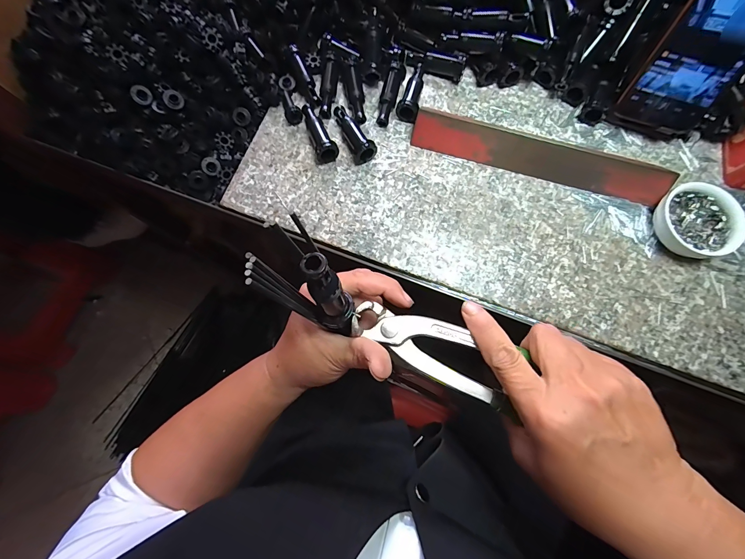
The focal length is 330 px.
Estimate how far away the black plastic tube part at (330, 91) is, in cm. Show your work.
Opposite edges: (332, 58), (324, 118)
True size ≈ 6.6 cm
Size in the image = √((332 − 324)² + (118 − 58)²) = 61 px
Distance = focal length × true size / size in the image = 330 × 6.6 / 61 = 35.7 cm
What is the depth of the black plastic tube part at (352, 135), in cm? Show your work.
Opposite edges: (340, 105), (366, 163)
True size ≈ 6.6 cm
Size in the image = √((366 − 340)² + (163 − 105)²) = 64 px
Distance = focal length × true size / size in the image = 330 × 6.6 / 64 = 34.0 cm
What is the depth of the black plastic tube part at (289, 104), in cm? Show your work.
Opposite edges: (284, 75), (295, 126)
True size ≈ 5.6 cm
Size in the image = √((295 − 284)² + (126 − 75)²) = 52 px
Distance = focal length × true size / size in the image = 330 × 5.6 / 52 = 35.5 cm
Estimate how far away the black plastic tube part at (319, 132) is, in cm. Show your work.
Opposite edges: (306, 104), (326, 163)
True size ≈ 6.6 cm
Size in the image = √((326 − 306)² + (163 − 104)²) = 62 px
Distance = focal length × true size / size in the image = 330 × 6.6 / 62 = 35.1 cm
